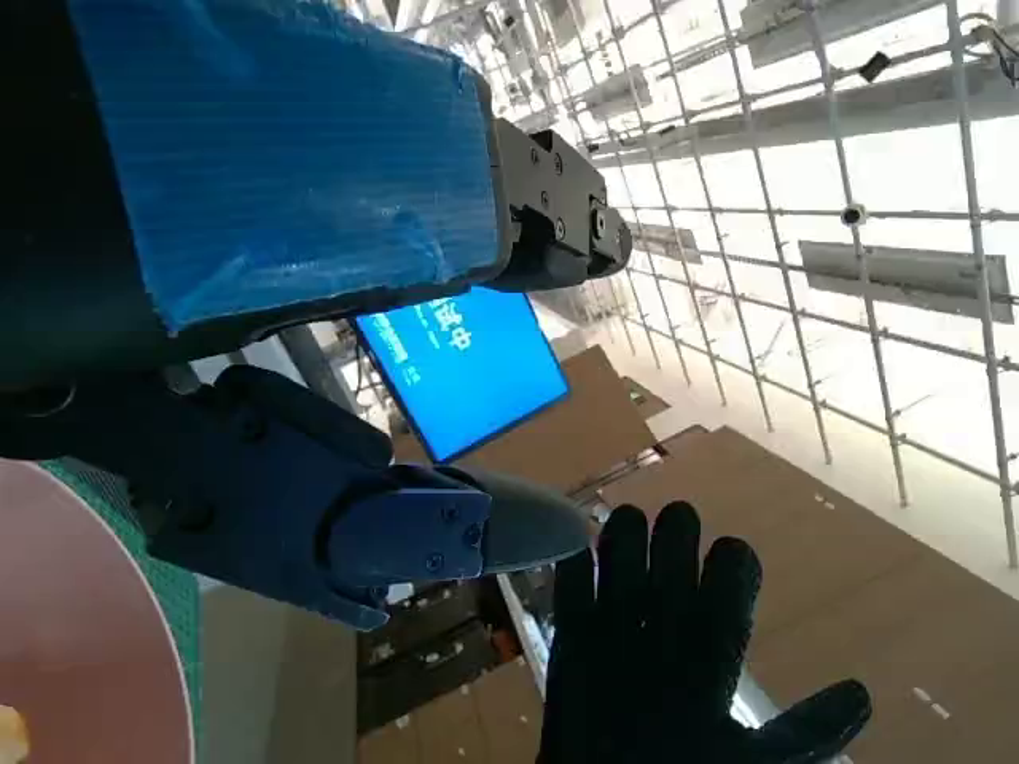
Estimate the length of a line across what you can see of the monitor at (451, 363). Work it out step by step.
Real span ≈ 33.1 cm
Edge pixels: (393, 394), (536, 320)
Span in the image = √((536 - 393)² + (394 - 320)²) = 161 px
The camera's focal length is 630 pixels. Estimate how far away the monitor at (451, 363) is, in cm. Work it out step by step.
Depth = focal length × real span / span in the image = 630 × 33.1 / 161 = 129.5 cm
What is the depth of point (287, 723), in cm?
211.3
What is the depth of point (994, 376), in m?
2.527
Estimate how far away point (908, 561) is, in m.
2.504
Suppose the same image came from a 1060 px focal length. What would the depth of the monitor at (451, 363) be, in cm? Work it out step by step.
Depth = focal length × real span / span in the image = 1060 × 33.1 / 161 = 217.9 cm
